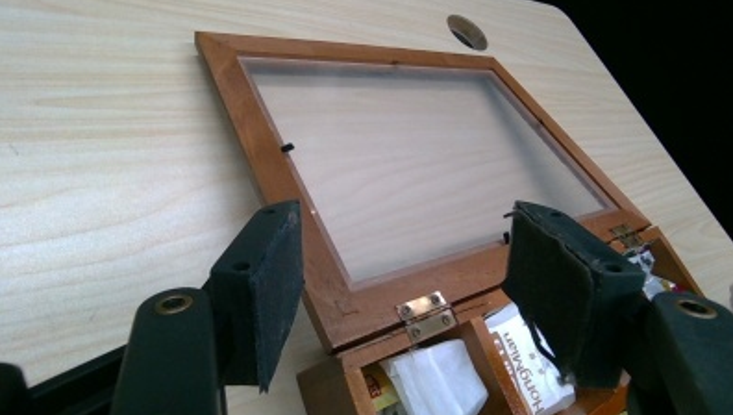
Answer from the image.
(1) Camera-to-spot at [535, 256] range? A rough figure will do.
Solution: approximately 9 cm
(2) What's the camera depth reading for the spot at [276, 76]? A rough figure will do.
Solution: approximately 26 cm
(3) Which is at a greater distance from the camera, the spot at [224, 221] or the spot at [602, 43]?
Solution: the spot at [602, 43]
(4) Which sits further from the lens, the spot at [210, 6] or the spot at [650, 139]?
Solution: the spot at [650, 139]
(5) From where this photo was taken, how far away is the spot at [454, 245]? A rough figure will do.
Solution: approximately 26 cm
